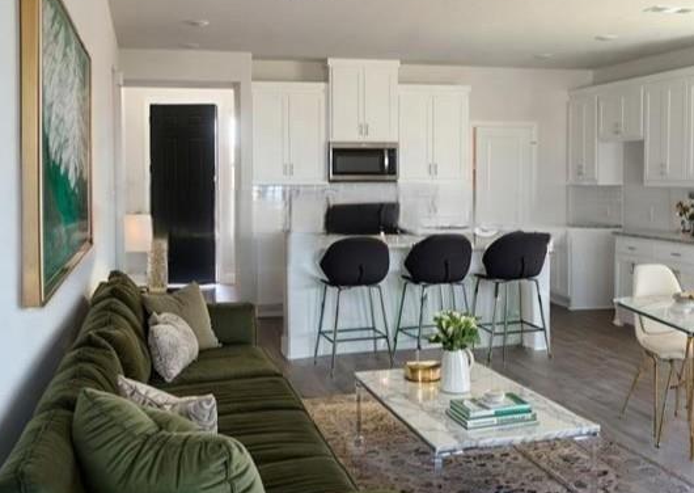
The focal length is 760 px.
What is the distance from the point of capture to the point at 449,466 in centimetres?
363

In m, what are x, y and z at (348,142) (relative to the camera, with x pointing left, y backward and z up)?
(-0.02, -7.53, 1.03)

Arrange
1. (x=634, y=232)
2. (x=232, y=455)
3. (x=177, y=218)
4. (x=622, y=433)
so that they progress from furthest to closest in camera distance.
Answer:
1. (x=177, y=218)
2. (x=634, y=232)
3. (x=622, y=433)
4. (x=232, y=455)

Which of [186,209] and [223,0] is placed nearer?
[223,0]

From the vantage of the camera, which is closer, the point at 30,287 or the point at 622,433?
the point at 30,287

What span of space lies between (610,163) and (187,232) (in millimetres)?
5082

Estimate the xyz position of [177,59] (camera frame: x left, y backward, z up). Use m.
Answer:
(1.58, -7.11, 1.74)

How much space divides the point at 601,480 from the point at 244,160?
15.9ft

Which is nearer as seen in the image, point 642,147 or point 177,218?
point 642,147

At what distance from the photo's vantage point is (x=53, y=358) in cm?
266

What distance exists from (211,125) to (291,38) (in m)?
3.35

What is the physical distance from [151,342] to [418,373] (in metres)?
1.26

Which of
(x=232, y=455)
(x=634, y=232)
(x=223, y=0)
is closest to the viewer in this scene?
(x=232, y=455)

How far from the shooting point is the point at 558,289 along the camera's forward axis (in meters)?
7.96

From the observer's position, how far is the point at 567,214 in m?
8.59

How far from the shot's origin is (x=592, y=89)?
311 inches

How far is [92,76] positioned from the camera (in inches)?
152

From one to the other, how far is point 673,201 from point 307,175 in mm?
3562

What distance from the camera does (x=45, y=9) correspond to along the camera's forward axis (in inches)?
80.9

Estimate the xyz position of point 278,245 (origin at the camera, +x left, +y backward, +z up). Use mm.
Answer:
(692, -7709, 8)

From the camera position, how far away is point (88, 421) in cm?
170

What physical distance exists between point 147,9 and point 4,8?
3.73m

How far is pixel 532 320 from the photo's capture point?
6174 millimetres
